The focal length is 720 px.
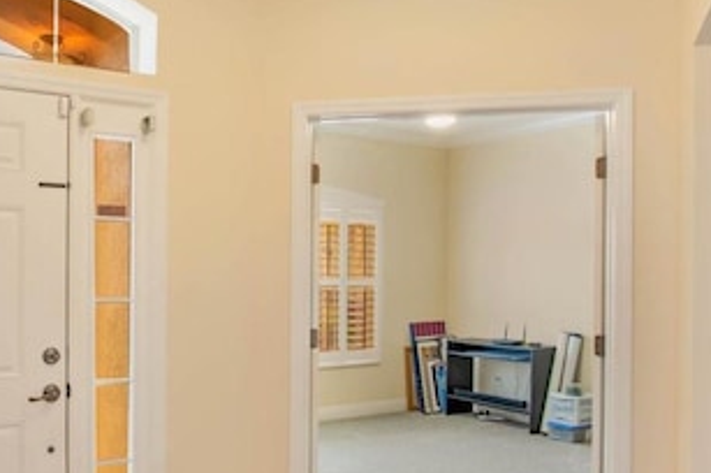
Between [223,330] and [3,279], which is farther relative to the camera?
[223,330]

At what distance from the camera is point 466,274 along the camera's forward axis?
26.1ft

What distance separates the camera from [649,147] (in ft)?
10.3

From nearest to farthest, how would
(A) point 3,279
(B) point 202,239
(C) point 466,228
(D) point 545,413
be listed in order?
1. (A) point 3,279
2. (B) point 202,239
3. (D) point 545,413
4. (C) point 466,228

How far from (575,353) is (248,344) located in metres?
4.44

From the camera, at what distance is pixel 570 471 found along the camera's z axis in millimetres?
5423

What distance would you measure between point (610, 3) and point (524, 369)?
14.8 feet

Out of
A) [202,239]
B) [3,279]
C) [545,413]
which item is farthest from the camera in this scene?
[545,413]

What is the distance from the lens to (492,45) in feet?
10.6

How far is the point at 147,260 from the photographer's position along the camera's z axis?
2.90m

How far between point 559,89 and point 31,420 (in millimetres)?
2503

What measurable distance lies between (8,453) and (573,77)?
2698mm

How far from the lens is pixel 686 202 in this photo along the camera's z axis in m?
3.01

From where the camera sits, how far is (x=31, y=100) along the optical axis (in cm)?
263

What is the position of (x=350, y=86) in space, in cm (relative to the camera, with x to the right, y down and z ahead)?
(-4, -65, 325)

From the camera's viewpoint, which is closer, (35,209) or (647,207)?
(35,209)

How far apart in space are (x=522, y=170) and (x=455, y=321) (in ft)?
5.63

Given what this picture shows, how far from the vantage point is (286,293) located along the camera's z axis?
10.5 ft

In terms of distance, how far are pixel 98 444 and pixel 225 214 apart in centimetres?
111

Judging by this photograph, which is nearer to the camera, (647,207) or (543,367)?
(647,207)

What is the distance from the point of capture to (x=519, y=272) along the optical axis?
24.6 ft

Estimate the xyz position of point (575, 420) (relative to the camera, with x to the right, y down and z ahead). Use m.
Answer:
(1.85, 1.60, 6.45)

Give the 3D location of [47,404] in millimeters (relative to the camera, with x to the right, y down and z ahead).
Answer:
(-1187, 647, 2603)
